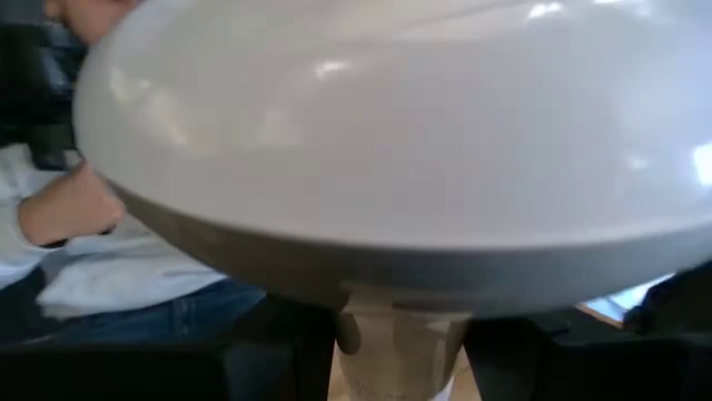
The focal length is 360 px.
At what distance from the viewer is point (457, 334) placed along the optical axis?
0.078 m

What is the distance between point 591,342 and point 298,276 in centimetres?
4.3

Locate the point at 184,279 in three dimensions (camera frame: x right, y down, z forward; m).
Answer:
(-0.325, 0.140, 0.653)

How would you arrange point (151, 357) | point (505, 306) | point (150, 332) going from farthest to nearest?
point (150, 332) → point (505, 306) → point (151, 357)

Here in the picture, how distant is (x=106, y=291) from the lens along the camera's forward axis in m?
0.623

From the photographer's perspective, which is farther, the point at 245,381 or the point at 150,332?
the point at 150,332

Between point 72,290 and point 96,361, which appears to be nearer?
point 96,361

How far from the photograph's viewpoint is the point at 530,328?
0.202ft

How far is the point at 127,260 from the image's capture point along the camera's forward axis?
63.8 centimetres

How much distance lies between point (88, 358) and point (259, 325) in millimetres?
30

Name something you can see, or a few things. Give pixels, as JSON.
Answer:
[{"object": "globe", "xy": [388, 133]}]

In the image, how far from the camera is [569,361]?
0.052 meters

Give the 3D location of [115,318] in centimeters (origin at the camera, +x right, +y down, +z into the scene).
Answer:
(-43.3, 20.3, 62.4)

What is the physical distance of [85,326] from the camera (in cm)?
60.8

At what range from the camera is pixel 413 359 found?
0.078 metres

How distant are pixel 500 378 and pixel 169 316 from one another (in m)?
0.686

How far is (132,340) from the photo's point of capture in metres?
0.578

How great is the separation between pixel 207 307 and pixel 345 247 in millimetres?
682
